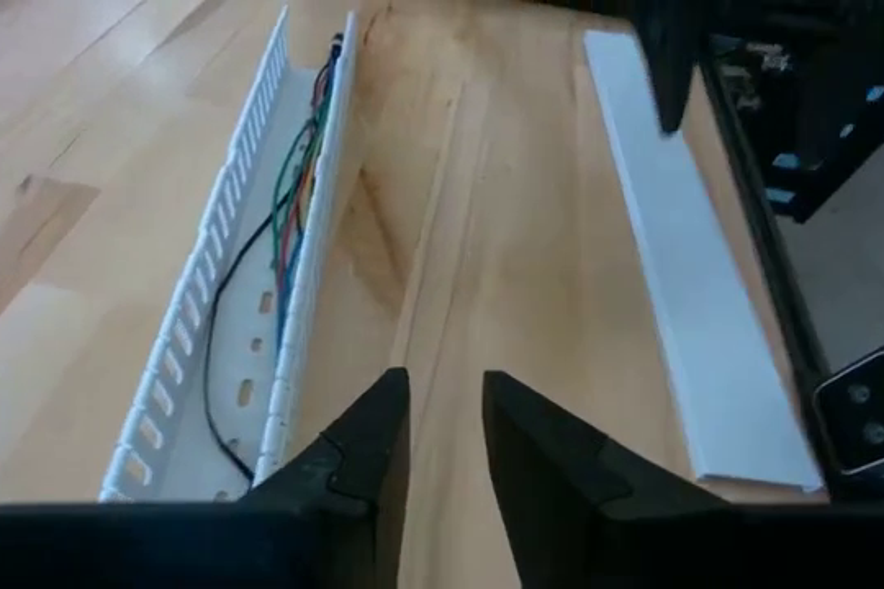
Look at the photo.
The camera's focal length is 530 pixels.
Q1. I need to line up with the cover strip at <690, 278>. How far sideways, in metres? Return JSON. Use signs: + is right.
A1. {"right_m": 0.155}

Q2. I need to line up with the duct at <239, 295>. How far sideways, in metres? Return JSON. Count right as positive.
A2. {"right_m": -0.091}

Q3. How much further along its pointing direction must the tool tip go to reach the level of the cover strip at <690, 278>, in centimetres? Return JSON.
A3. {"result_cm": 19.2}

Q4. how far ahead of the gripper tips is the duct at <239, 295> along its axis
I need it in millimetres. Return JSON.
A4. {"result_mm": 156}

